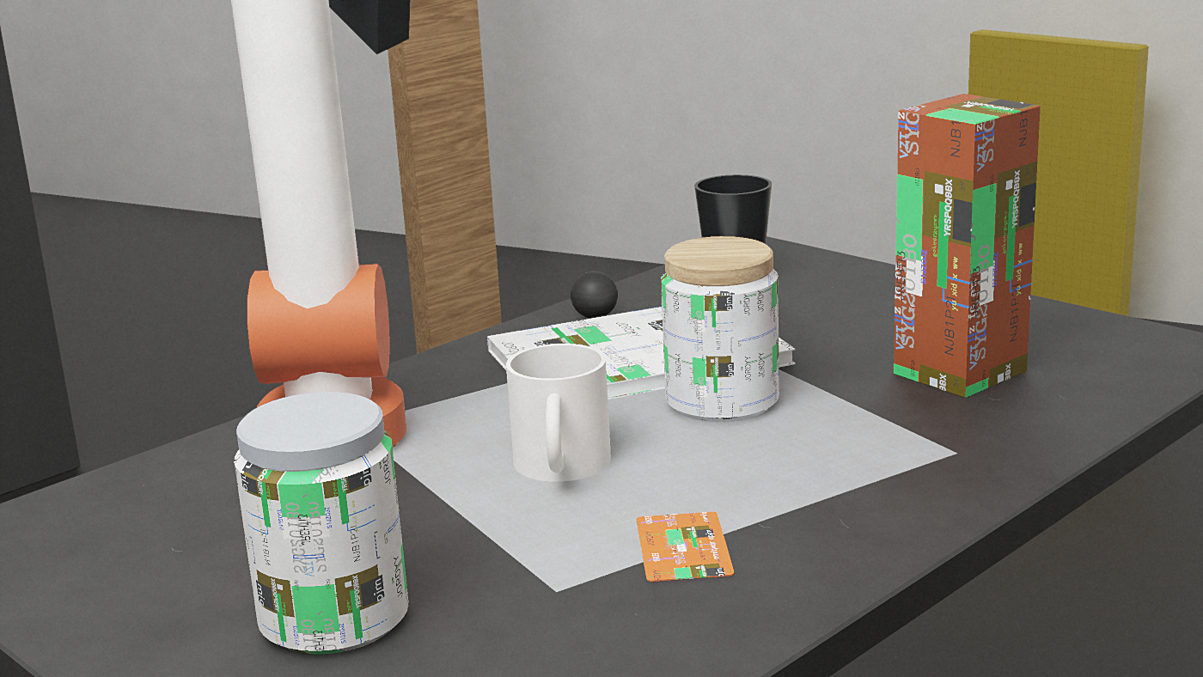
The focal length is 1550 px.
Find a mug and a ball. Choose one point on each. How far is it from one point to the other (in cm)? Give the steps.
Mug: at (558, 411), depth ≈ 104.1 cm
Ball: at (594, 295), depth ≈ 137.5 cm
Difference across the image ≈ 9.1 cm
Depth difference = 137.5 − 104.1 = 33.4 cm
Total distance = √(difference across the image² + depth difference²) = √(9.1² + 33.4²) = 34.6 cm
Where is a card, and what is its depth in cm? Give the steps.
Pixel: (683, 546)
Opposite edges: (641, 549), (725, 543)
Apparent size = √((725 − 641)² + (549 − 543)²) = 84 px
Physical size ≈ 5.4 cm
Depth = focal length × physical size / apparent size = 1550 × 5.4 / 84 = 99.6 cm
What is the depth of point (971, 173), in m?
1.128
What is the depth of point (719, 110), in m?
3.724
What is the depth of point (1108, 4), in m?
3.222
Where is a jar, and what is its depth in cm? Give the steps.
Pixel: (720, 328)
Opposite edges: (719, 236), (720, 421)
Apparent size = √((720 − 719)² + (421 − 236)²) = 185 px
Physical size ≈ 14.1 cm
Depth = focal length × physical size / apparent size = 1550 × 14.1 / 185 = 118.1 cm
